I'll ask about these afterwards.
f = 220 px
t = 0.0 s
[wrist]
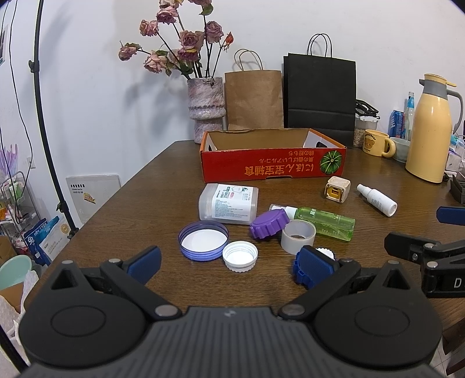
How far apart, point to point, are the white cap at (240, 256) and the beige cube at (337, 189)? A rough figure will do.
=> That's roughly 23 cm.
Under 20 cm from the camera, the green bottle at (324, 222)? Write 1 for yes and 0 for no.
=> 0
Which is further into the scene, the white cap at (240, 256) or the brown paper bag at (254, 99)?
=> I think the brown paper bag.
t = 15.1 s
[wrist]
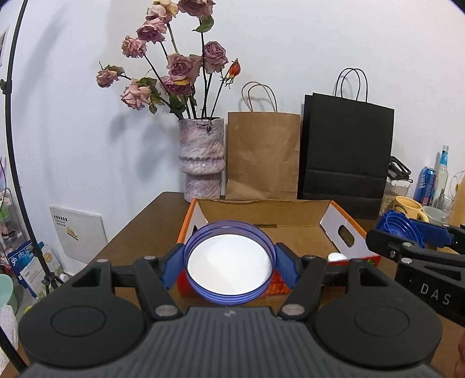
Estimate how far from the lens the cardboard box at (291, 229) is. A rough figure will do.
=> The depth is 50 cm.
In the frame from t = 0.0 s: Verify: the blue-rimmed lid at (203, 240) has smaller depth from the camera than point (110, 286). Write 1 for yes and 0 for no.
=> 0
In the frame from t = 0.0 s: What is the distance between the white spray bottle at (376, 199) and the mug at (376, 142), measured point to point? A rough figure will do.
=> approx 41 cm
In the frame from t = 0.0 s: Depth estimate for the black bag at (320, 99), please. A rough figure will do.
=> Looks like 65 cm.
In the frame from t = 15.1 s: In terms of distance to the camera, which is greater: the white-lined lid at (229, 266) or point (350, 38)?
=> I'd go with point (350, 38).
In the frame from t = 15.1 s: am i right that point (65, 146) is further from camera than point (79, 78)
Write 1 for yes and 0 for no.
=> 1
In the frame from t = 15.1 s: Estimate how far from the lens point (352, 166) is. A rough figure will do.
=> 51 cm.
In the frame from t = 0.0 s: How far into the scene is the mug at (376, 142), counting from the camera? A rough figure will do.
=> 61 cm from the camera.
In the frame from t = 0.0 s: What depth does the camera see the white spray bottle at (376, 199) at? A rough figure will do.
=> Its depth is about 33 cm.
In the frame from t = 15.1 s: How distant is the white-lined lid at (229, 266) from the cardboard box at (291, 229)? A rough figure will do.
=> I get 38 cm.
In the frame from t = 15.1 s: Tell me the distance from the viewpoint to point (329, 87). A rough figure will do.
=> It's roughly 55 cm from the lens.
